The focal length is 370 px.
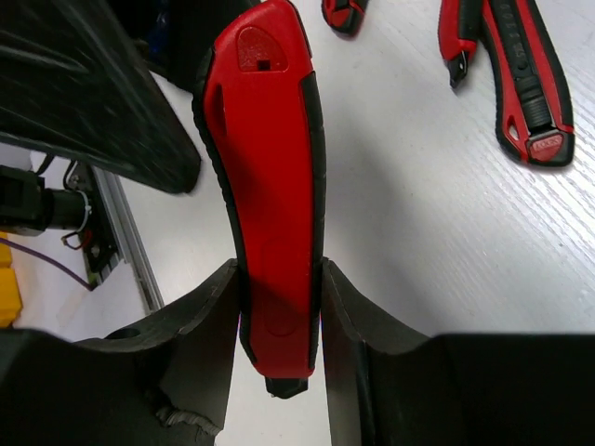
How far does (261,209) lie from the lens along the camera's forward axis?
0.408ft

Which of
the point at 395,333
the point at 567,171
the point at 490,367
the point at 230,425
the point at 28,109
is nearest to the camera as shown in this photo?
the point at 490,367

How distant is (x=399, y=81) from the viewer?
28.4 centimetres

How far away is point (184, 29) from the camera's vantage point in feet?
1.302

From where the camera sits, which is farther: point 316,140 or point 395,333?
point 316,140

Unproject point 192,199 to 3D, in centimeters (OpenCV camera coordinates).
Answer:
(-12.4, -3.5, 43.2)

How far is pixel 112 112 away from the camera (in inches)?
3.64

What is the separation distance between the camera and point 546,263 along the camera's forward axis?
0.716 feet

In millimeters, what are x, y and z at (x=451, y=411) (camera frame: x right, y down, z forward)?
(14, 17, 34)

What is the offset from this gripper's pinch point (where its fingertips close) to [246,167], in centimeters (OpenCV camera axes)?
(-1.0, -3.6, -3.2)

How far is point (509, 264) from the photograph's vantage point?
0.230 meters

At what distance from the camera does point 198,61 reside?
0.406 m

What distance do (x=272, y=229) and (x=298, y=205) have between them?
0.013m

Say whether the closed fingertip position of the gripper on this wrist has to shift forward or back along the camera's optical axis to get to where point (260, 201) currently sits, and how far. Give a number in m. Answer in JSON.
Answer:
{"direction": "back", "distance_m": 0.026}

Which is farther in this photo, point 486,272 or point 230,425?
point 230,425

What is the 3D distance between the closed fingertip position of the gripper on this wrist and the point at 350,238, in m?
0.159

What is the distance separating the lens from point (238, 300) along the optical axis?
128mm

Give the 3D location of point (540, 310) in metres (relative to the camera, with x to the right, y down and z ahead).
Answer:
(0.147, 0.050, 0.218)

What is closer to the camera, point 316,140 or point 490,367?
point 490,367

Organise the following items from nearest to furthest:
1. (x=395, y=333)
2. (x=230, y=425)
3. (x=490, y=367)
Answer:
(x=490, y=367) < (x=395, y=333) < (x=230, y=425)

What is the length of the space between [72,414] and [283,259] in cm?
9.5

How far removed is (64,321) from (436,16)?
0.699m

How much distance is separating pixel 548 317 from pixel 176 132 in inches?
9.16

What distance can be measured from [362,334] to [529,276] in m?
0.197

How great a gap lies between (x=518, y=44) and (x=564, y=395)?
0.257 metres

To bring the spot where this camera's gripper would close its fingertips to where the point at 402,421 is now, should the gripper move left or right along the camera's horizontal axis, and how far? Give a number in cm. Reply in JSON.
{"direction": "right", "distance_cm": 2.0}

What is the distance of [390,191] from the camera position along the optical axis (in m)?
0.283
